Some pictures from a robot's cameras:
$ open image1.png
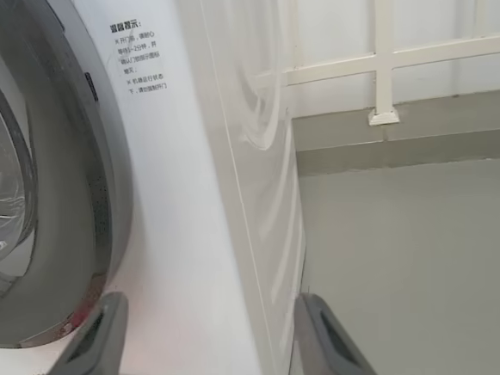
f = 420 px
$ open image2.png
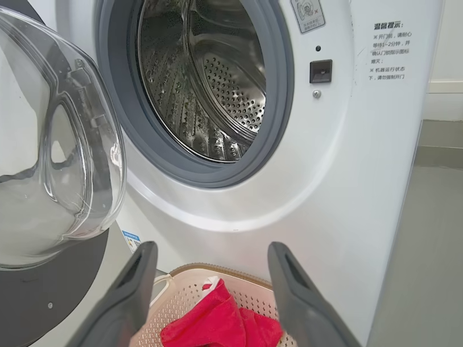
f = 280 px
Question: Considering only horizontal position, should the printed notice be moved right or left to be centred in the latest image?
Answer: left

